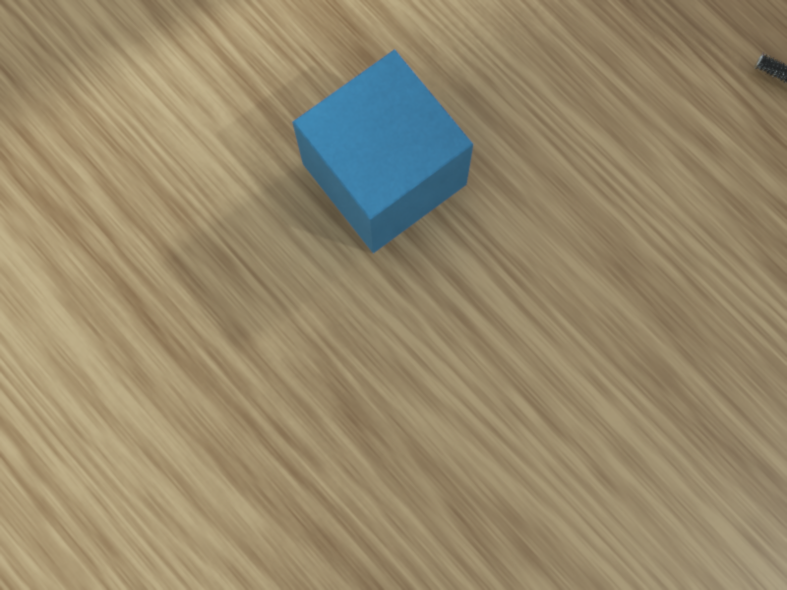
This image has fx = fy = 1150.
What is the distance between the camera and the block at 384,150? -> About 27.0 cm
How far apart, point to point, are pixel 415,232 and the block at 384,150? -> About 3.3 cm
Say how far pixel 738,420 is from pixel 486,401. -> About 6.2 cm
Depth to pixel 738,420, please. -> About 28.5 cm
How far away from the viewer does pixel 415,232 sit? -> About 29.7 cm
